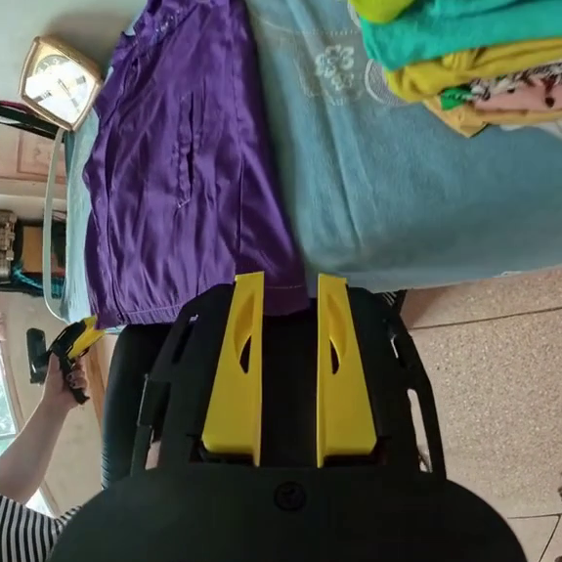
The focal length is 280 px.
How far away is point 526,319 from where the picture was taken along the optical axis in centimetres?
58.9

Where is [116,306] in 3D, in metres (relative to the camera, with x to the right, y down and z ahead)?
(-0.350, 0.052, 0.528)

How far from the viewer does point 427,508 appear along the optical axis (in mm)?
39

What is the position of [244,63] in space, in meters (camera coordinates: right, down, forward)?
(-0.049, -0.279, 0.289)

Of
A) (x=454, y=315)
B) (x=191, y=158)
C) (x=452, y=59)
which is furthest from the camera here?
(x=454, y=315)

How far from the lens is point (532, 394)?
562 millimetres

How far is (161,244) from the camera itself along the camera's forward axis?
399 millimetres

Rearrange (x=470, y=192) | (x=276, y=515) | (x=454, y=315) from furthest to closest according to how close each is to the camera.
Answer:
(x=454, y=315) → (x=470, y=192) → (x=276, y=515)

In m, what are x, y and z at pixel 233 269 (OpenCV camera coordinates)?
(-0.049, -0.012, 0.280)

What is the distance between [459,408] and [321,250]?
83.3 cm

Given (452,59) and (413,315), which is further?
(413,315)

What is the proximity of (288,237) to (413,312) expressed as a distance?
718 millimetres

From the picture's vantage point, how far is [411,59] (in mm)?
105

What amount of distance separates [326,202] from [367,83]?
0.120m

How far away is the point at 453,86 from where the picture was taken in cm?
12.2

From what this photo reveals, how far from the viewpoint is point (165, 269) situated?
387mm

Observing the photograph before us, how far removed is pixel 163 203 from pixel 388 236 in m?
0.351

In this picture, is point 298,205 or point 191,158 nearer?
point 298,205

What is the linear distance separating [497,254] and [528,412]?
80.6 centimetres

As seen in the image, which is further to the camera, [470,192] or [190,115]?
[190,115]

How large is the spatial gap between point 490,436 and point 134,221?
3.718 ft

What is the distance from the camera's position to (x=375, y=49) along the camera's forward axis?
4.23 inches

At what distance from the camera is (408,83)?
0.132 meters
